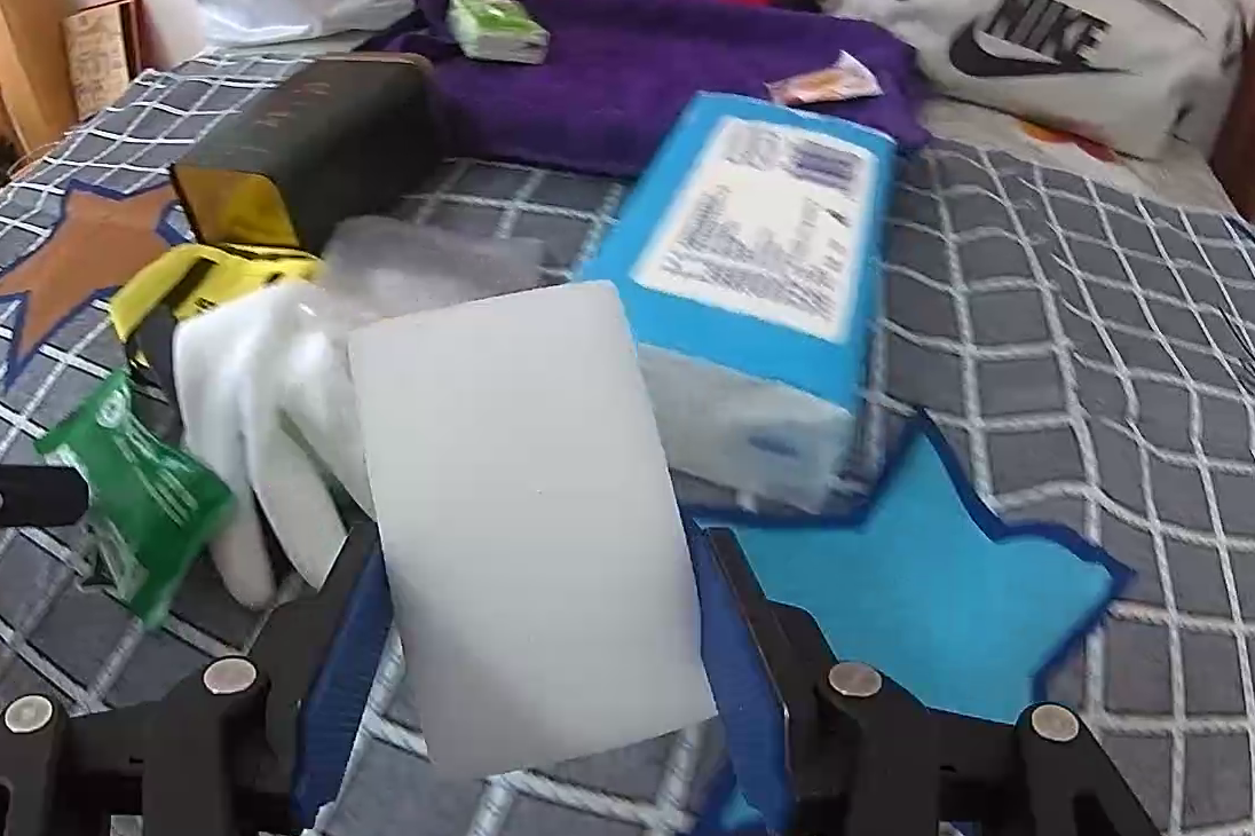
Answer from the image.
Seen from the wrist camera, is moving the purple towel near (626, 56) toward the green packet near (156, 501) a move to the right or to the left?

left

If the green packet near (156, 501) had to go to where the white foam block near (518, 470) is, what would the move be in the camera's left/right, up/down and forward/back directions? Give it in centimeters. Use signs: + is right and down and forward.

+12.4, -2.9, -9.3

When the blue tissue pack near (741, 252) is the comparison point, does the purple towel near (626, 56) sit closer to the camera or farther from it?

farther

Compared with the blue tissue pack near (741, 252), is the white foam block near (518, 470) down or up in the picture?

down

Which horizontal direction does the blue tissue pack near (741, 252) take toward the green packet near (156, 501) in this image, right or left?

left

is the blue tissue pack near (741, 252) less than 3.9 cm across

no

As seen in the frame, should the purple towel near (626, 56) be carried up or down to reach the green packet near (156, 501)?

down

